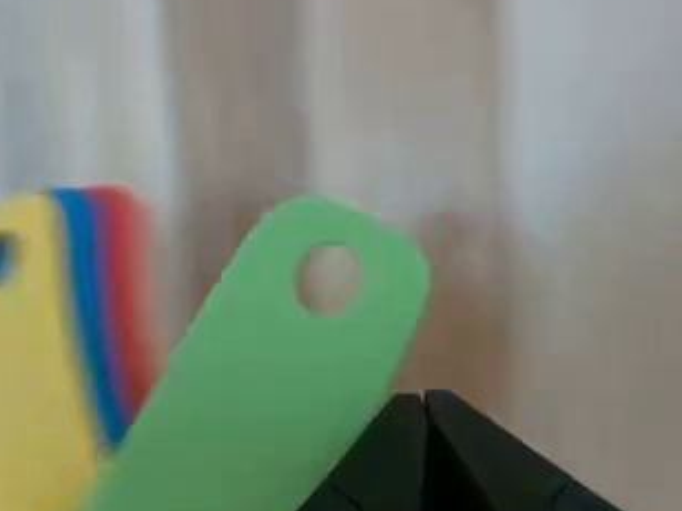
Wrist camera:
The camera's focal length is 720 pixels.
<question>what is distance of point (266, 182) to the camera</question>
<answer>That's 15.9 cm.</answer>
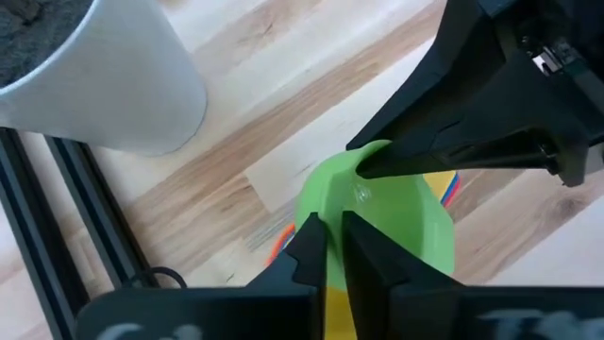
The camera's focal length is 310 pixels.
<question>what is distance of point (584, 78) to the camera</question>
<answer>That's 7.4 cm.</answer>
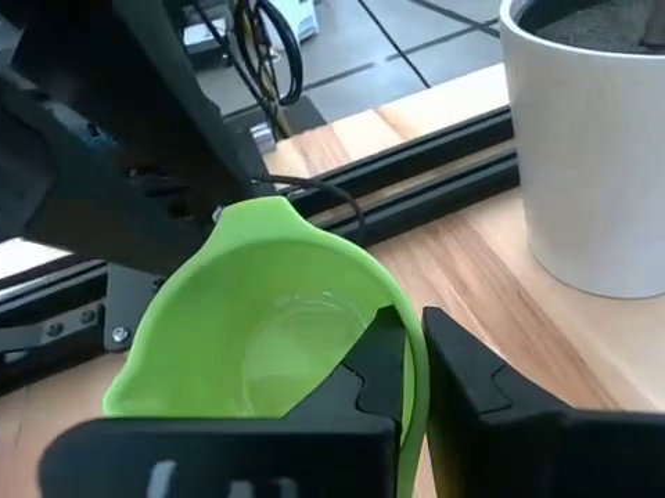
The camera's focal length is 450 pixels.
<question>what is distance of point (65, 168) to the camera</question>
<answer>That's 9.4 cm.</answer>
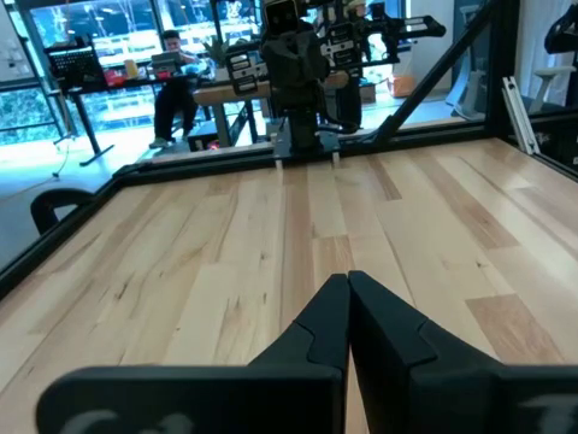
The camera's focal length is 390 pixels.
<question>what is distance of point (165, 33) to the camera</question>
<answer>That's 356.2 cm.</answer>
